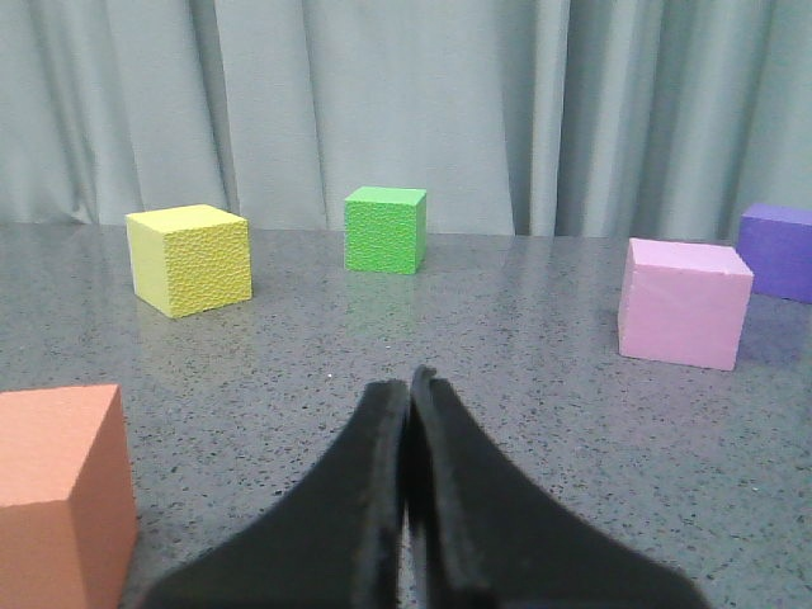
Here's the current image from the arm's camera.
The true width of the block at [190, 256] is 8.2 cm.
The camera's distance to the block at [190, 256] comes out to 41.3 cm.
